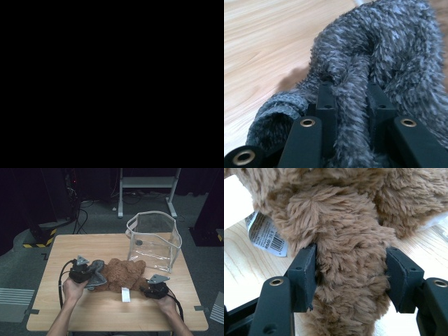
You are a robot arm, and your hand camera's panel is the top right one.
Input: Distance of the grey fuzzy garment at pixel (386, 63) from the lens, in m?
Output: 0.105 m.
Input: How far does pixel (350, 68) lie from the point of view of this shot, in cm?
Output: 10.7 cm.
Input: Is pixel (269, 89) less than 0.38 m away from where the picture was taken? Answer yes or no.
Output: Yes.
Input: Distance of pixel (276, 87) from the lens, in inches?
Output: 9.9 in.
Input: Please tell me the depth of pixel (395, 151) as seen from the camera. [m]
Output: 0.073 m.
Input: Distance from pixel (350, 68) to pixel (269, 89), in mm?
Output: 175 mm.
